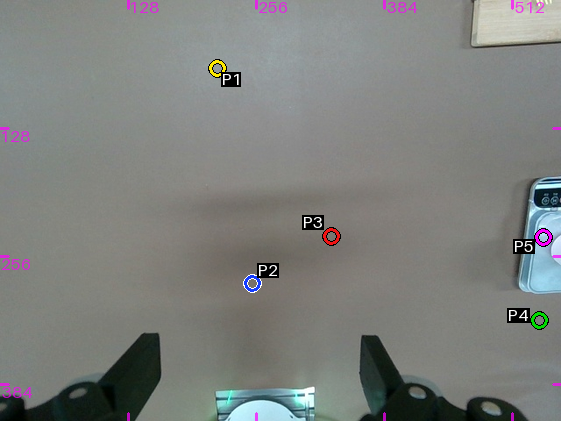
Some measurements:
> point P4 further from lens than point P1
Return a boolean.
True
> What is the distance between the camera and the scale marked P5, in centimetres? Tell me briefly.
The scale marked P5 sits about 54.9 cm away.
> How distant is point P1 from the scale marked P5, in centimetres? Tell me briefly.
It comes to 58.1 cm.
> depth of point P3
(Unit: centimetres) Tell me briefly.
Its depth is about 57.4 cm.
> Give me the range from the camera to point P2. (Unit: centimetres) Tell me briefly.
Close to 59.7 cm.
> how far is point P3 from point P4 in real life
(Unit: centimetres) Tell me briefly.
Estimated: 43.0 cm.
